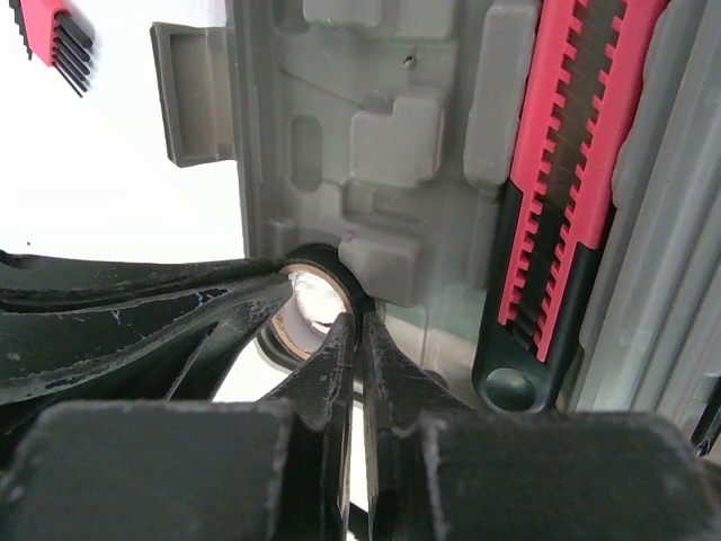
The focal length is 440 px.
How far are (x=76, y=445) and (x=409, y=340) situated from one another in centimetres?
12.5

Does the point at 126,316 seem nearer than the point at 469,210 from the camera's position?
Yes

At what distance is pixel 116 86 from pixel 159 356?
16.1cm

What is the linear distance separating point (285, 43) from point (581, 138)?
9.0cm

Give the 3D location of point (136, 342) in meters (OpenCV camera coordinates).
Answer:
(-0.051, 0.016, 0.097)

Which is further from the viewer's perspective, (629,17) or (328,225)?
(328,225)

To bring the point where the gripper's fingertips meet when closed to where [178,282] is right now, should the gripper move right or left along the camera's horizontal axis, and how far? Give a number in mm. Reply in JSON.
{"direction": "left", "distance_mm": 50}

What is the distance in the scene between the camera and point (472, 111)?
106 millimetres

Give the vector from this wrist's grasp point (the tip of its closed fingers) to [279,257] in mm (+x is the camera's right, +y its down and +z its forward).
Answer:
(-28, -21, 7)

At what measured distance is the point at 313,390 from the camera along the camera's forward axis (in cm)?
8.4

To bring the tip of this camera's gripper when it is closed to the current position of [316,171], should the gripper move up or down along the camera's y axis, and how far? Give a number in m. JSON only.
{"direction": "up", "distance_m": 0.049}

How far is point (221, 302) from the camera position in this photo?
127 millimetres

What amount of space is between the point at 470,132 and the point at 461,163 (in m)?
0.011

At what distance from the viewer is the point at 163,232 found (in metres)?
0.227

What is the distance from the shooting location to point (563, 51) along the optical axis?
0.092 metres

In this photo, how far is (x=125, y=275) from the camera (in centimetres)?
11.4

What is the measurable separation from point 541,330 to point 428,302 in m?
0.038

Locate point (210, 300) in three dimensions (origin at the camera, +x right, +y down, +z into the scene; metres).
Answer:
(-0.044, 0.009, 0.125)

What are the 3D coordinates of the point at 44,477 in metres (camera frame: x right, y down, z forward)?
(-0.023, 0.015, 0.031)

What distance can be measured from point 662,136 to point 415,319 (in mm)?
85

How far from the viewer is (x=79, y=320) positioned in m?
0.092

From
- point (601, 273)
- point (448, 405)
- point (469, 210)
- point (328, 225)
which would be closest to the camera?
point (448, 405)

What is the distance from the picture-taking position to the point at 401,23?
0.112 metres

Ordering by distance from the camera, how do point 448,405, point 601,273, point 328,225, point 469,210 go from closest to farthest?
1. point 448,405
2. point 601,273
3. point 469,210
4. point 328,225

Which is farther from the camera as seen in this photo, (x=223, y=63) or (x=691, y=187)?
(x=223, y=63)

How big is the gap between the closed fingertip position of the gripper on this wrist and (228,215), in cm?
8.6

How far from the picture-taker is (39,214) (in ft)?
0.968
